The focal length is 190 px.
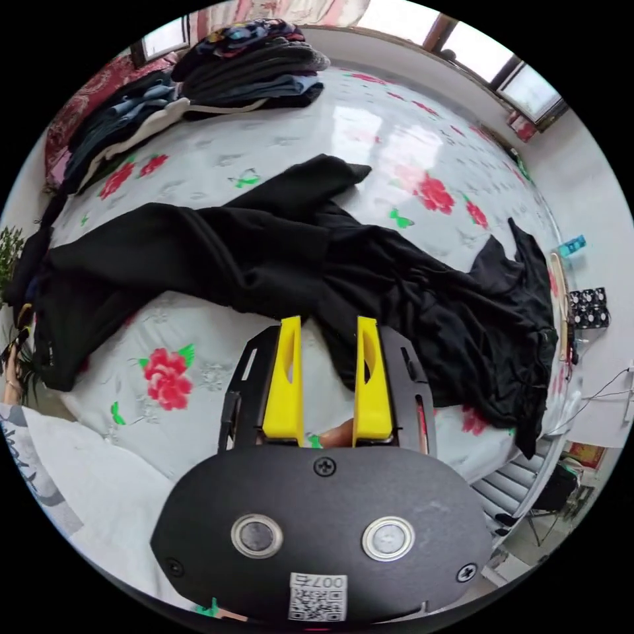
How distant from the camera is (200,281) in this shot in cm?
25.4

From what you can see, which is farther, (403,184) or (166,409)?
(403,184)

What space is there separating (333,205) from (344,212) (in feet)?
0.087

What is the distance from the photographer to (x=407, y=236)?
1.067ft

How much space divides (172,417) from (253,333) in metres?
0.215

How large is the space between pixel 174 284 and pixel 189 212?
0.119 meters

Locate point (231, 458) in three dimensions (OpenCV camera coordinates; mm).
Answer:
(-27, 42, 46)

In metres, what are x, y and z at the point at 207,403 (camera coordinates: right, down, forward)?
(-0.177, 0.127, 0.253)

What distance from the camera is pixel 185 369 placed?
0.254m

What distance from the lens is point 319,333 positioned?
28.4 centimetres

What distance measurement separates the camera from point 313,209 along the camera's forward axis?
0.294m

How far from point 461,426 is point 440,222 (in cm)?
46.1

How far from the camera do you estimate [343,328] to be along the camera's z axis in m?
0.270

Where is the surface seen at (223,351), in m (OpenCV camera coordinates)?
(-0.146, 0.040, 0.266)

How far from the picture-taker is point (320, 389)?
27.4 centimetres

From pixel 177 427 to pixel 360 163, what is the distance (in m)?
0.679

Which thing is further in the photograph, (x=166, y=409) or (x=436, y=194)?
(x=436, y=194)

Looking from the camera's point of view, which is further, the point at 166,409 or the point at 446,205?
the point at 446,205

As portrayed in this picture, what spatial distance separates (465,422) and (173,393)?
57.4cm

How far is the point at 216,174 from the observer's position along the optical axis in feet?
1.002

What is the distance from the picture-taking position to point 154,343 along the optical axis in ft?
0.824
